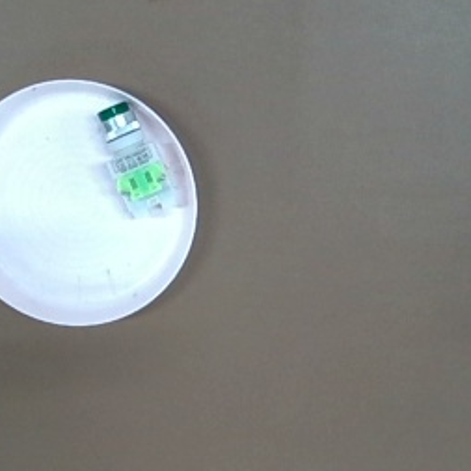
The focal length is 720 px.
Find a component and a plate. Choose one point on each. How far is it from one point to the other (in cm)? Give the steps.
Component: at (134, 164), depth: about 52.0 cm
Plate: at (34, 220), depth: about 55.5 cm
Difference across the image: about 8.8 cm
Depth difference = 55.5 - 52.0 = 3.5 cm
Straight-line distance = sqrt(difference across the image^2 + depth difference^2) = sqrt(8.8^2 + 3.5^2) = 9.5 cm
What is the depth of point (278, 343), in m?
0.565
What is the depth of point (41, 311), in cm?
56.2
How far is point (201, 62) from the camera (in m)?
0.526
